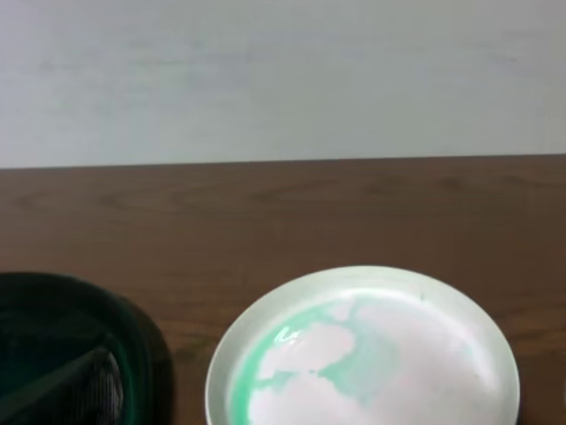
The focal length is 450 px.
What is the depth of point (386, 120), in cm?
59.1
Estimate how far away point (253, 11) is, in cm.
53.5
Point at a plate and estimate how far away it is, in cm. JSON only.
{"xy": [367, 322], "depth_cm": 33.0}
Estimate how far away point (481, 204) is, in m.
0.495
